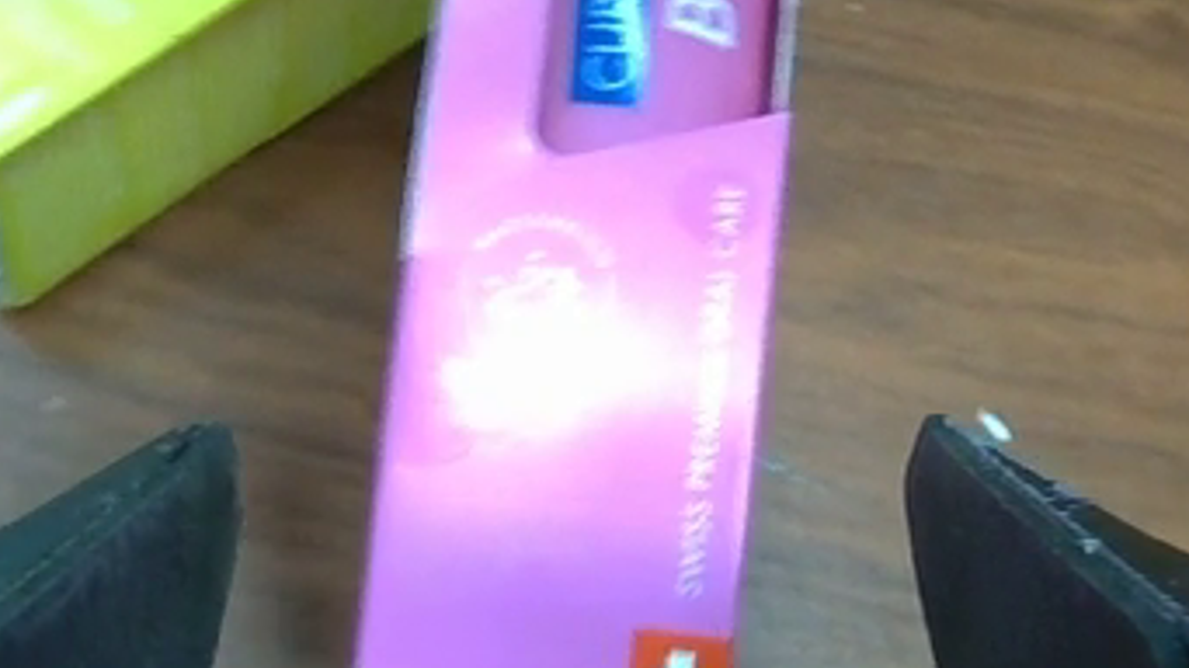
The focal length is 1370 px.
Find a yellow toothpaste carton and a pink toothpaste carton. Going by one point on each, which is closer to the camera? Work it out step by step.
Yellow toothpaste carton: pixel (71, 33), depth: about 15.9 cm
Pink toothpaste carton: pixel (589, 283), depth: about 13.4 cm
Depths: 13.4 < 15.9
Closer to the camera: pink toothpaste carton
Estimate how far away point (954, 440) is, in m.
0.140
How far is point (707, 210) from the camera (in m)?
0.136
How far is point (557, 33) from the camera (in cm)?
14.0
